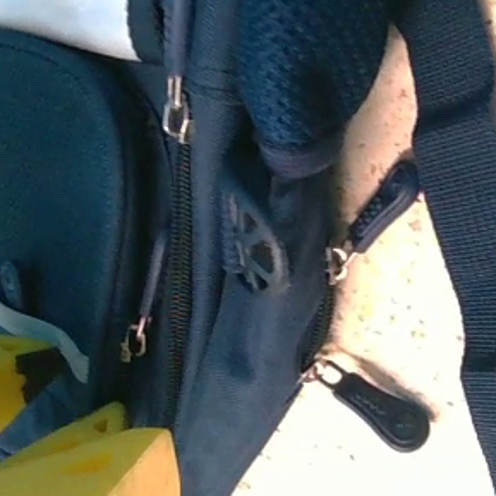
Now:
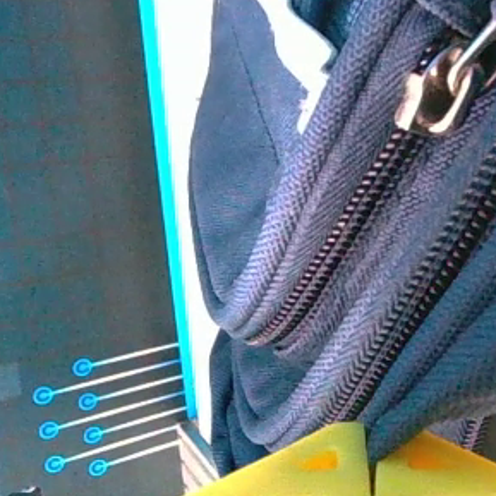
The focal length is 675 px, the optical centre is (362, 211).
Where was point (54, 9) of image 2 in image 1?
out of view
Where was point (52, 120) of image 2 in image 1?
out of view
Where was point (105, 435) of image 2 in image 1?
out of view
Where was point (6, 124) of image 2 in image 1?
out of view
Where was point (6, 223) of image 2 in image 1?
out of view
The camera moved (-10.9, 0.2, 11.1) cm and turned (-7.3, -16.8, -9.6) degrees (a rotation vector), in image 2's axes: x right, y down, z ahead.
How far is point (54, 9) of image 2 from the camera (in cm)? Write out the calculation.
Match in image 1: out of view, so can't triangulate
Depth ≈ 61.0 cm
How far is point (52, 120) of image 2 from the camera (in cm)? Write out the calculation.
Match in image 1: out of view, so can't triangulate
Depth ≈ 62.1 cm
